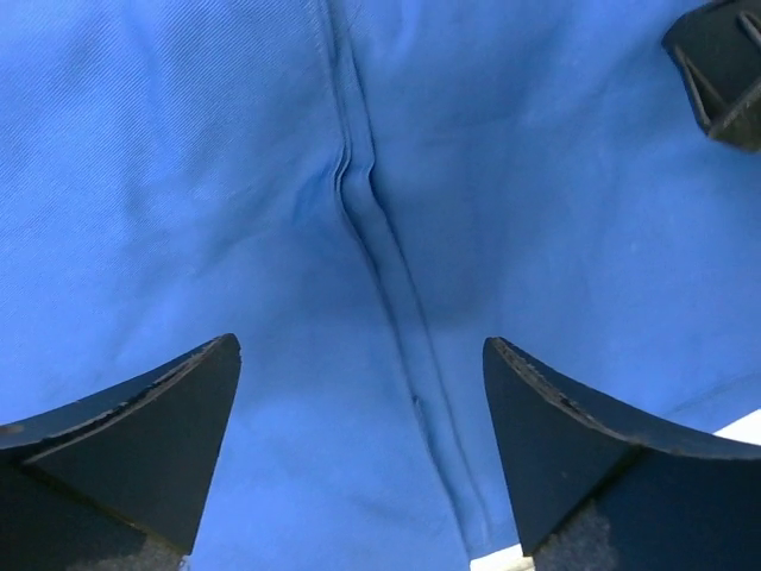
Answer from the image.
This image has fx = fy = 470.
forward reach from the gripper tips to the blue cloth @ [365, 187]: 2 in
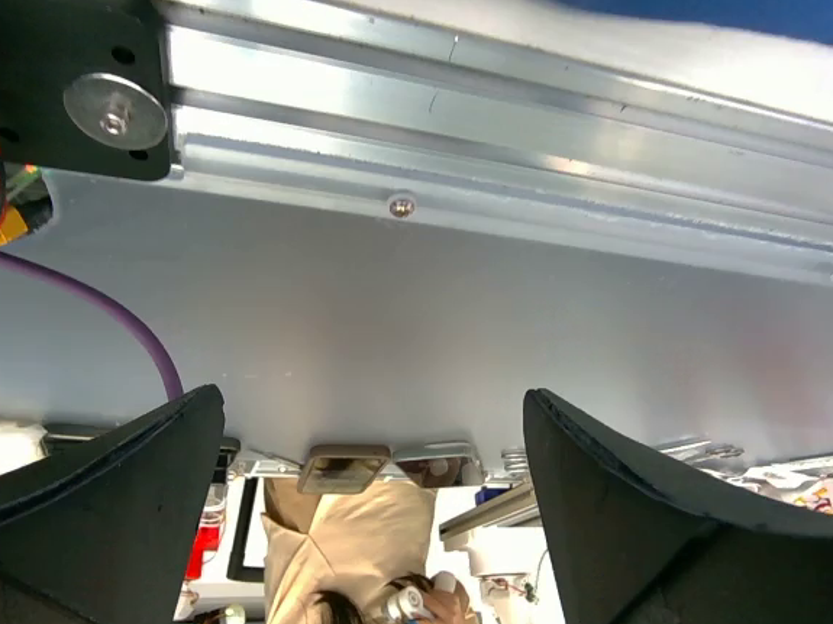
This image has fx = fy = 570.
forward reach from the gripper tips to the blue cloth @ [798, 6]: 4 in
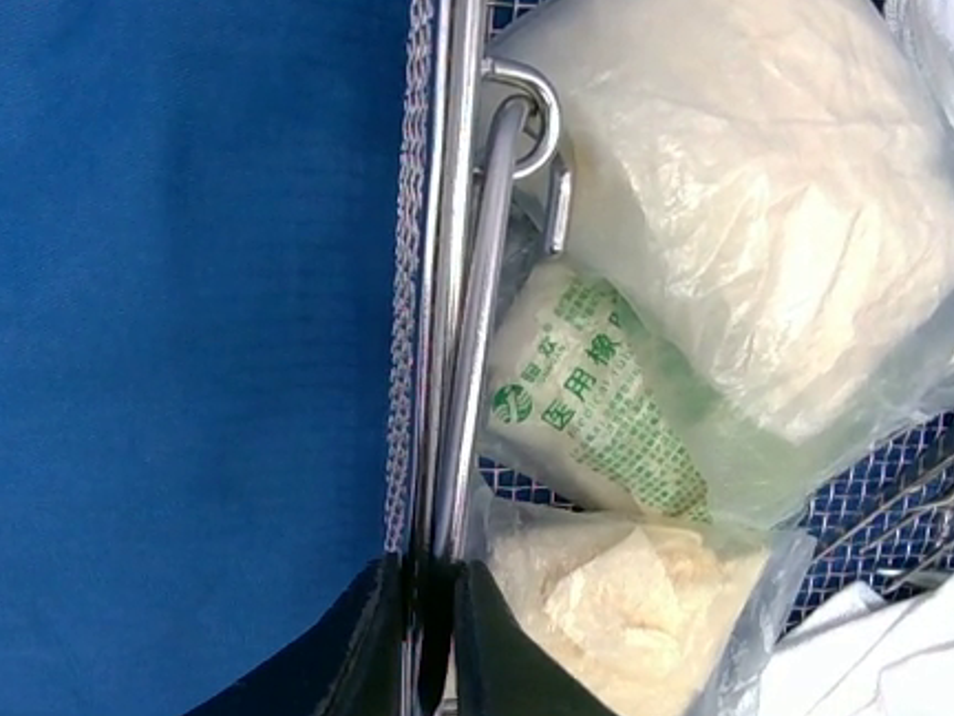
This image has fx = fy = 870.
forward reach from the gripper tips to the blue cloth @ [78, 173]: 3 in
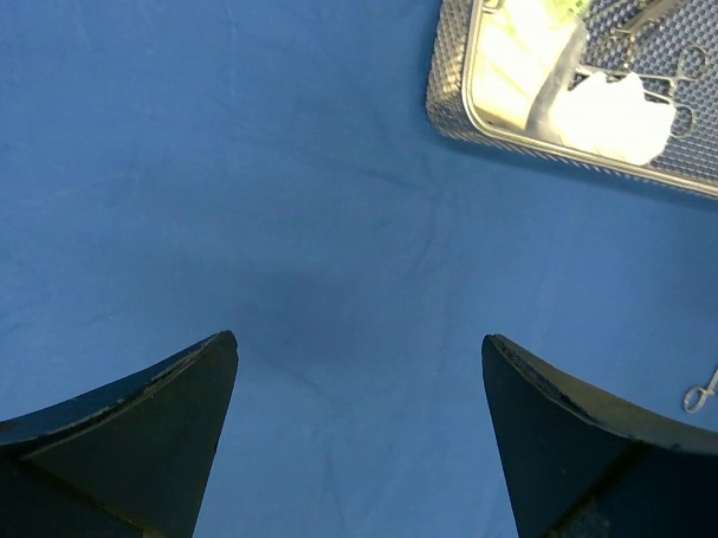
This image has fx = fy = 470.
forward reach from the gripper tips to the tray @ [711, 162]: 11 in
